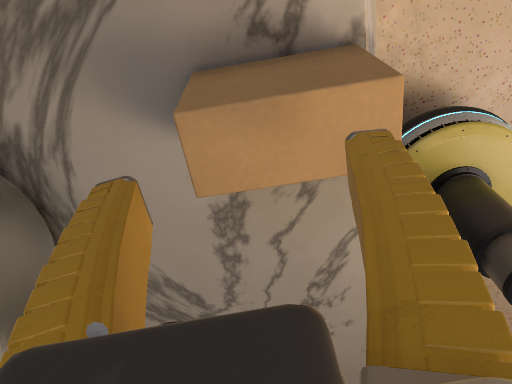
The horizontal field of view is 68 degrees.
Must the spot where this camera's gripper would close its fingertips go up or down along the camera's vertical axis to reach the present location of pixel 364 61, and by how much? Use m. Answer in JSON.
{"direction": "up", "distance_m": 0.080}

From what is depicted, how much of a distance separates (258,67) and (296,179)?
9.4 cm

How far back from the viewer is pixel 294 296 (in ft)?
1.399

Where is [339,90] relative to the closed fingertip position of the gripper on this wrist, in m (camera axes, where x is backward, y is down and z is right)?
(-0.038, -0.053, 0.051)

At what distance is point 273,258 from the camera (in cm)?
39.7

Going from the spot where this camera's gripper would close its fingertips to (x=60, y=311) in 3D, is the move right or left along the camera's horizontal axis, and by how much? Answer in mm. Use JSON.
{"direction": "left", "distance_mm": 42}

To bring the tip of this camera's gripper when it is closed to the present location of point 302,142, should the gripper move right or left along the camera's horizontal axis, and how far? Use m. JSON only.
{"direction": "right", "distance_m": 0.033}

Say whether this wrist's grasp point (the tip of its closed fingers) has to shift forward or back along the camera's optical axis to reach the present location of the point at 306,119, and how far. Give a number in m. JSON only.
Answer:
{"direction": "forward", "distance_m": 0.046}

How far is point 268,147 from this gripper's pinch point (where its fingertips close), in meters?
0.060

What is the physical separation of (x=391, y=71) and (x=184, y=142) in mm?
125

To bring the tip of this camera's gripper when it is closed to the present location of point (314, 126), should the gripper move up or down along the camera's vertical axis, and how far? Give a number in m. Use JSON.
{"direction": "up", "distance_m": 0.035}

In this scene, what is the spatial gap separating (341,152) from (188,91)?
0.350ft

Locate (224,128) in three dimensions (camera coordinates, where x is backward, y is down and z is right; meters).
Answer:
(-0.216, -0.036, -0.018)

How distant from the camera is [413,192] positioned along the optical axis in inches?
4.22

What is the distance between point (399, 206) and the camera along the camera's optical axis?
0.102 metres

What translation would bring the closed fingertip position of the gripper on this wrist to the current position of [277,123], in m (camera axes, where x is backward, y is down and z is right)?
(-0.046, -0.036, 0.017)

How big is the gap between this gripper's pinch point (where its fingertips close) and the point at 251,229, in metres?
0.211

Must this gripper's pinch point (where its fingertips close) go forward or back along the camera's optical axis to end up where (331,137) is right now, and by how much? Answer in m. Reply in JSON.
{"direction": "forward", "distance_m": 0.052}

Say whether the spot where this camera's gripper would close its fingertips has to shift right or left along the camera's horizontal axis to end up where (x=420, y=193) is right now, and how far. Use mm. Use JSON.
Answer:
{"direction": "right", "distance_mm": 52}

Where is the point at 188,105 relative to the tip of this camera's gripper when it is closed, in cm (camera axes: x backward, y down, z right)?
(-5.0, -4.7, -3.4)
